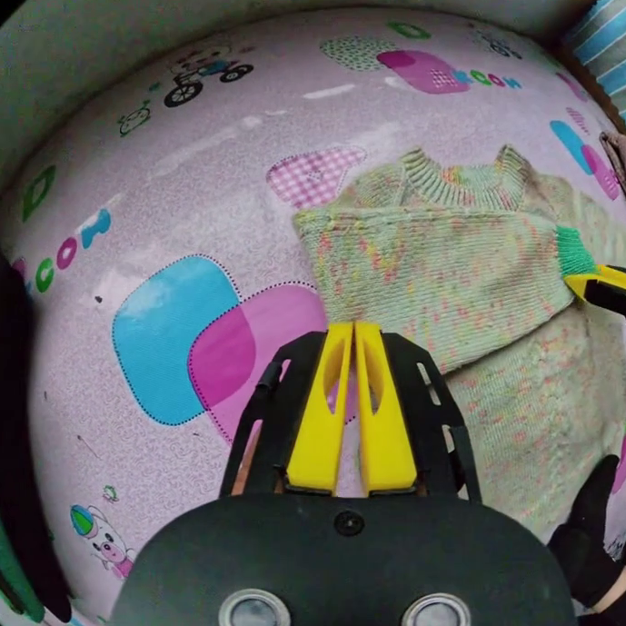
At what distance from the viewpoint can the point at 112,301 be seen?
0.194 metres

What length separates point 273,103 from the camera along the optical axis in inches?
8.79

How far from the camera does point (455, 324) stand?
175 millimetres

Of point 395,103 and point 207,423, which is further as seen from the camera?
point 395,103

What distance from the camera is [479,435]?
167mm

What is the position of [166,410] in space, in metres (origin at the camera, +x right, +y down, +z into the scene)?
(-0.120, 0.076, 0.180)

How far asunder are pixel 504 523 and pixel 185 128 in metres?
0.362

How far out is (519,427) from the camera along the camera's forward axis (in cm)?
16.5

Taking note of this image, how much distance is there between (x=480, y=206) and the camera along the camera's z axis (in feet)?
0.652

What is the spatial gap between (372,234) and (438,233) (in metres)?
0.057

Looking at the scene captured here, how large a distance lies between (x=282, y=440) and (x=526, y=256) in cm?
24.4

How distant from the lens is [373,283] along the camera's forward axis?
177 mm

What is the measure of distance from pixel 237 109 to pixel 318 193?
149 mm

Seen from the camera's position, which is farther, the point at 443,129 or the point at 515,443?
the point at 443,129

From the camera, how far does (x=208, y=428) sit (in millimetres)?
178

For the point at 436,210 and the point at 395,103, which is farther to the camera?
the point at 395,103

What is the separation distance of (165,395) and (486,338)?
0.854 ft

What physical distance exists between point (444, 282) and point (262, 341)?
5.79 inches

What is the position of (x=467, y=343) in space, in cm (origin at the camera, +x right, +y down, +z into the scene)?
(11.6, 2.2, 17.0)

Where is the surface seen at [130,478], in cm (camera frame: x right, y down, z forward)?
(-17.4, 14.6, 17.1)

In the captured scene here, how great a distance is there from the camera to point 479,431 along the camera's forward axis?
0.168 meters
